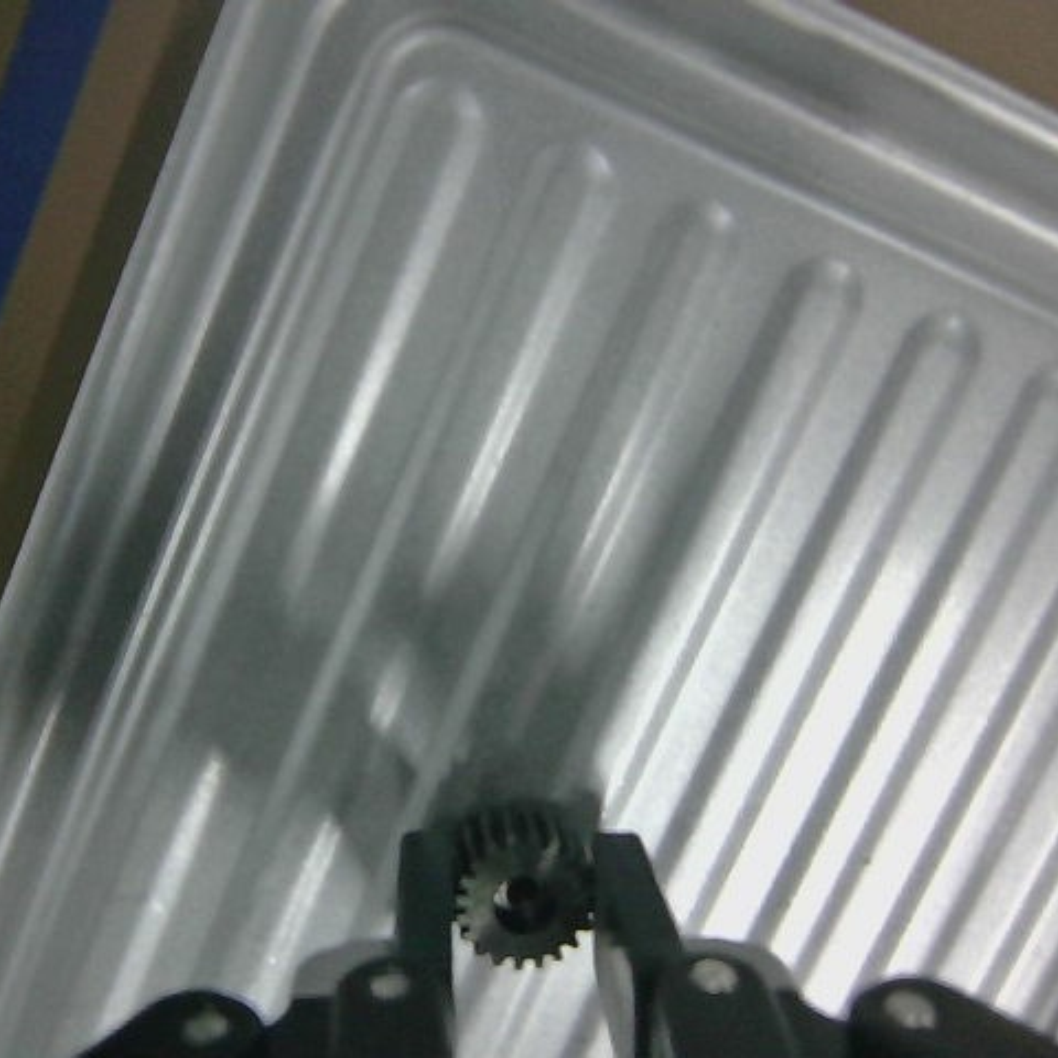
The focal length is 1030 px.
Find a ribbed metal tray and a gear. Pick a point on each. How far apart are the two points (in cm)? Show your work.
Ribbed metal tray: pixel (613, 402), depth ≈ 15.4 cm
Gear: pixel (525, 880), depth ≈ 15.3 cm
Gap across the image ≈ 7.3 cm
Depth gap = 15.4 - 15.3 = 0.1 cm
Straight-line distance = √(gap across the image² + depth gap²) = √(7.3² + 0.1²) = 7.3 cm
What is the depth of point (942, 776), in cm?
16.7
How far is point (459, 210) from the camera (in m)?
0.15
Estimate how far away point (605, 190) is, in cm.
14.9
